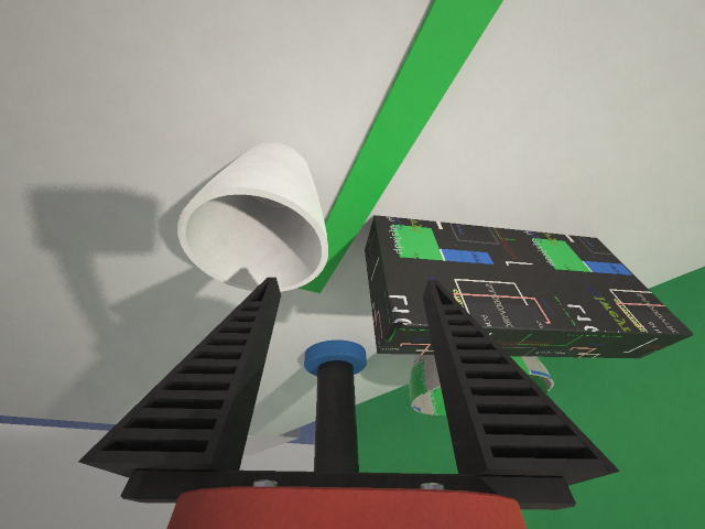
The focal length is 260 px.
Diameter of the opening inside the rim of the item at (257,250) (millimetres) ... 63
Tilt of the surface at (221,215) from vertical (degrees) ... 10
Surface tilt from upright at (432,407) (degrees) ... 4
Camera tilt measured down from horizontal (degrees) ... 42
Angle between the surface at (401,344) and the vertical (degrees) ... 90
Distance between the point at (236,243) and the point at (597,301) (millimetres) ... 241
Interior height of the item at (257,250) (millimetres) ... 64
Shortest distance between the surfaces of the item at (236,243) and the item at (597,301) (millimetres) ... 41
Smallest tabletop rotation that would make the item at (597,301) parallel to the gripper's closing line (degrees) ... 9
